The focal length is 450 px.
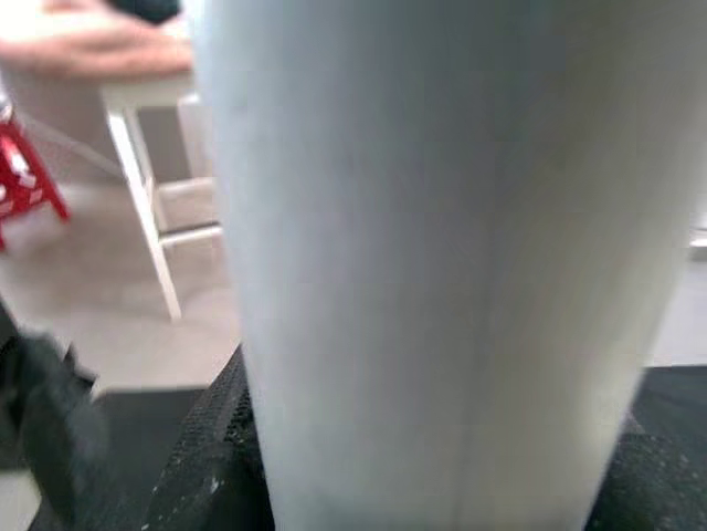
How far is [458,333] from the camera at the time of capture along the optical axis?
0.177ft

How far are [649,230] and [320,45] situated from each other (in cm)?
4.1

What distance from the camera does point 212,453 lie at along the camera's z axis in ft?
0.202

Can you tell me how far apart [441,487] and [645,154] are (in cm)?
4.9

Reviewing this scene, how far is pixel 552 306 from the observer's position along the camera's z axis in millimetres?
53

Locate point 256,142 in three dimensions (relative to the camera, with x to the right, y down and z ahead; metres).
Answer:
(-0.010, -0.014, 0.051)

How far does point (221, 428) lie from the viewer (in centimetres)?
6.4

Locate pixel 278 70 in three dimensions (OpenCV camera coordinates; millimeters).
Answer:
(-7, -20, 46)

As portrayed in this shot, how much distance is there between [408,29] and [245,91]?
0.060 ft

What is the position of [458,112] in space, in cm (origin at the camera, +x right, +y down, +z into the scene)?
(1.1, -1.5, 4.5)

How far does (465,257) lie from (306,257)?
0.018 m

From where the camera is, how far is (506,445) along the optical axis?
0.202 feet

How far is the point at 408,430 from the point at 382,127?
0.128 ft

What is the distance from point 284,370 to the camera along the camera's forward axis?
0.204 ft

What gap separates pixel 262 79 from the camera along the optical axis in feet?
0.156

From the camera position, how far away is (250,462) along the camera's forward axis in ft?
0.206

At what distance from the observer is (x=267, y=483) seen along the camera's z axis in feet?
0.216
